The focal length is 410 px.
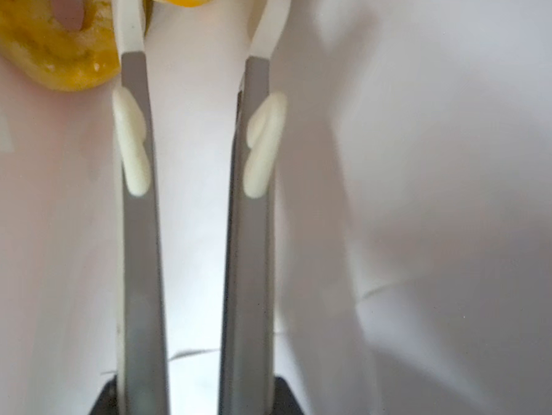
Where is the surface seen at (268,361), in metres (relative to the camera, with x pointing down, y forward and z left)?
(0.028, 0.087, 0.002)

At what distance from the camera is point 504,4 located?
9.5 centimetres

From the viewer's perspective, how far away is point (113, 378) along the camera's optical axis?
0.086 meters

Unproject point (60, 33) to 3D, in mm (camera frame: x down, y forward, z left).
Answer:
(-81, 183, 107)

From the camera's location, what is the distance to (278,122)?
0.096 m

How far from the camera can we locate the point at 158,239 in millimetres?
92

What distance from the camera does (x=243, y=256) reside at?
0.306ft

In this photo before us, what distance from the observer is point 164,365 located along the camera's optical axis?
8.3 centimetres

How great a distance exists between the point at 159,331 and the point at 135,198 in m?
0.028

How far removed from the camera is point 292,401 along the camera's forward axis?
9.0cm

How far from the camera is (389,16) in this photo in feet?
0.362
